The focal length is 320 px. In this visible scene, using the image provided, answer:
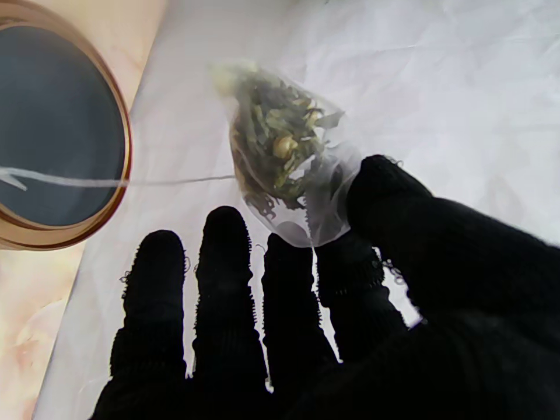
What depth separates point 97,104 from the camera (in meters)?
0.16

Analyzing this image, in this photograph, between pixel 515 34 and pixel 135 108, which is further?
pixel 135 108

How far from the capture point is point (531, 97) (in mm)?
347

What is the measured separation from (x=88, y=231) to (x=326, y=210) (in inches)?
4.81

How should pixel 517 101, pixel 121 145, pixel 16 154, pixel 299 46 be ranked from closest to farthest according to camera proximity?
pixel 16 154
pixel 121 145
pixel 517 101
pixel 299 46

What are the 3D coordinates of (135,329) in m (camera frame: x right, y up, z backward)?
(-0.040, -0.033, -0.090)

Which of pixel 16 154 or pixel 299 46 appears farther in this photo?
pixel 299 46

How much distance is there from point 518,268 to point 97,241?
0.41 meters

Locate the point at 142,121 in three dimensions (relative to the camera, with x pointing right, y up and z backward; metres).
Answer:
(-0.203, 0.132, -0.471)

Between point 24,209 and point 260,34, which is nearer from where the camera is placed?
point 24,209

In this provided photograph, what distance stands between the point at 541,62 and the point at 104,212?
18.81 inches

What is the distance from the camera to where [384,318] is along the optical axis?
0.09m

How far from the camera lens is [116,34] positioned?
450 millimetres

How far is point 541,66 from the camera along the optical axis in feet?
1.19

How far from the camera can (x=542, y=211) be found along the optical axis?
286 millimetres

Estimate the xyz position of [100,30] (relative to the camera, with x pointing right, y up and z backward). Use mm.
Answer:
(-236, 236, -415)

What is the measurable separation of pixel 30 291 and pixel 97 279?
0.193 ft

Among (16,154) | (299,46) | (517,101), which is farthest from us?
(299,46)

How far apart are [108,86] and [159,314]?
0.13 m

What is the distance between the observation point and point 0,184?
0.11m

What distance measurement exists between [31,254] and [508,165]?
481 millimetres

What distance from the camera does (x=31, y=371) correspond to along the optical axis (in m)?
0.31

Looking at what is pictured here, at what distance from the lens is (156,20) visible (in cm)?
55.5
